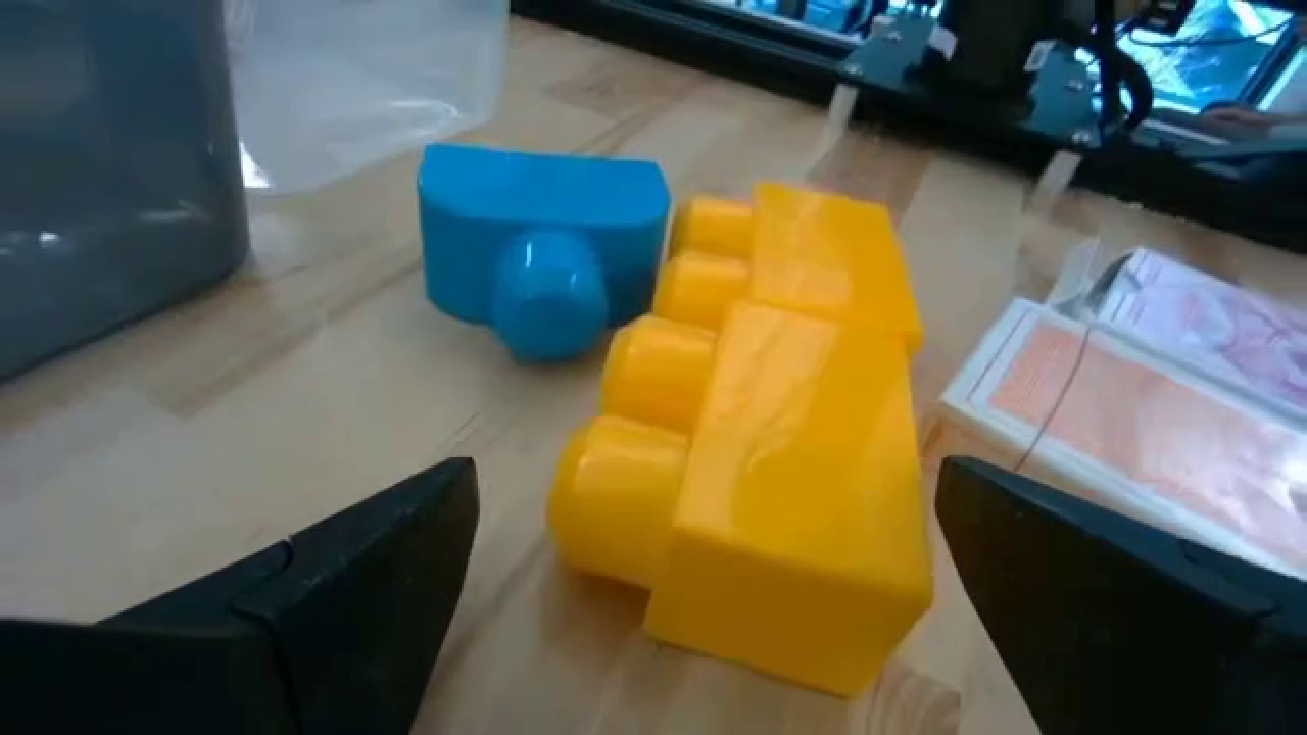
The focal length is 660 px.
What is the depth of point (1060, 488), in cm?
13.6
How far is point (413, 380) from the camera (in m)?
0.15
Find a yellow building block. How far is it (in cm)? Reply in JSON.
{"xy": [738, 501], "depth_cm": 9.8}
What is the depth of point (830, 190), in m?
0.27
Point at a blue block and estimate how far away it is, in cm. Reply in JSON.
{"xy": [542, 221], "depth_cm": 15.3}
